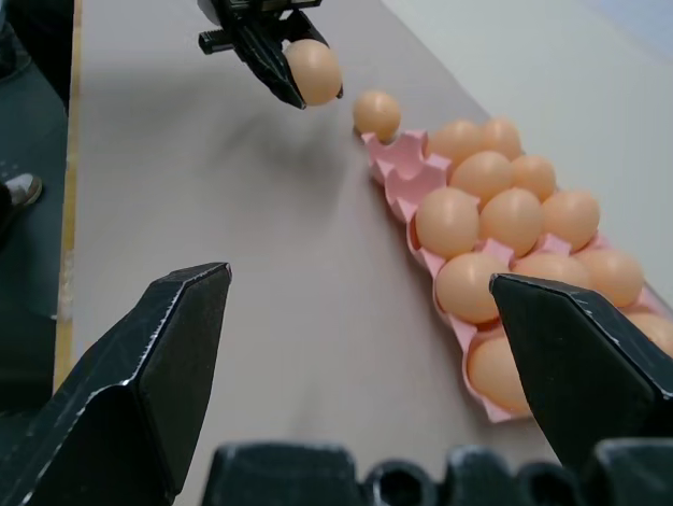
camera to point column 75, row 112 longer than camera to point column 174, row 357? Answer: yes
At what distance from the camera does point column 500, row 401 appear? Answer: 0.204 meters
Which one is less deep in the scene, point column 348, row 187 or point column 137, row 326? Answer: point column 137, row 326
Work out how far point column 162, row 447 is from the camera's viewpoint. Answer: 0.062 meters
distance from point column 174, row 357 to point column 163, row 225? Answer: 0.235 meters
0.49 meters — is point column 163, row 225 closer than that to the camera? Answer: yes
